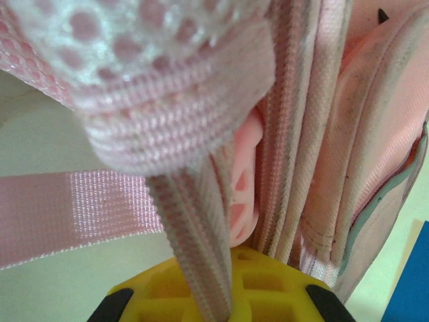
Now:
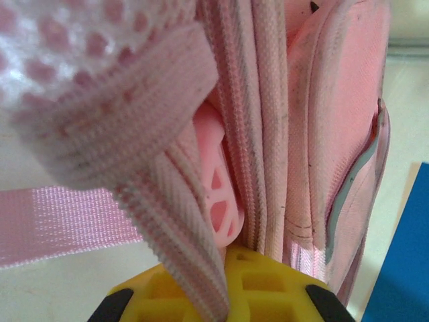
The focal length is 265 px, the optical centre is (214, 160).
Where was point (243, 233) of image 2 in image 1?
moved
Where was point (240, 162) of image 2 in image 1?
moved
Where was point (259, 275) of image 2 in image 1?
moved
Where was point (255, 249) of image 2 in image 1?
moved
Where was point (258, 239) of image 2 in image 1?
moved
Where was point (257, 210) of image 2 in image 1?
moved
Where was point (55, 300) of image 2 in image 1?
out of view
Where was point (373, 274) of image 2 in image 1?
out of view
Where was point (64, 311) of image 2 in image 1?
out of view
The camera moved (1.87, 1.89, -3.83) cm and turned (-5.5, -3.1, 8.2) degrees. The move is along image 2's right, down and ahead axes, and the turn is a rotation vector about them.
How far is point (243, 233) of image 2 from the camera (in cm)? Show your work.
Same point in image 1: it moved, so can't triangulate
Depth by eye: about 8.2 cm
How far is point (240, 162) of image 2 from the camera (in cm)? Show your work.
Same point in image 1: it moved, so can't triangulate
Depth by eye: about 7.0 cm
